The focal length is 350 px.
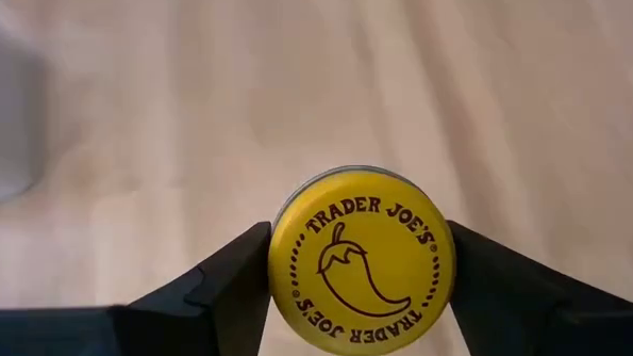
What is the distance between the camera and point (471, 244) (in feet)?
0.280

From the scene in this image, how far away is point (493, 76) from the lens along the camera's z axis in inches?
10.77

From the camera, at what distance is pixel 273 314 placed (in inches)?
10.70

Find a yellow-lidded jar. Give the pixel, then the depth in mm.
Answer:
(362, 257), 83 mm

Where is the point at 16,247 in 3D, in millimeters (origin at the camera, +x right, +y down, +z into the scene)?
(-300, 70, 344)

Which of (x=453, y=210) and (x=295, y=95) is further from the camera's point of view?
(x=295, y=95)

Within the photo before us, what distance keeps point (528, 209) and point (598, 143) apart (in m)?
0.070

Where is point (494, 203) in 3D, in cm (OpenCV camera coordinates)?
(13.2, 1.9, 25.2)

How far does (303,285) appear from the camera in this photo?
8.4 centimetres

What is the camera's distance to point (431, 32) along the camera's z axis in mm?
294

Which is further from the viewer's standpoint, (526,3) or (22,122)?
(22,122)

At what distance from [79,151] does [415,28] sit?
34.9 cm

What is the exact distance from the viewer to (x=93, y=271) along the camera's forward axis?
31.8cm

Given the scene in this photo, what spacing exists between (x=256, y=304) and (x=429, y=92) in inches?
9.72

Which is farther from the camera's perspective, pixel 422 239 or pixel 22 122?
pixel 22 122

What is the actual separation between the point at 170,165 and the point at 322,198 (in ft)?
0.915

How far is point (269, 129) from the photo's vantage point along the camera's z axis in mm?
309

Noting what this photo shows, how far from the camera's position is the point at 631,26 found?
0.846 ft
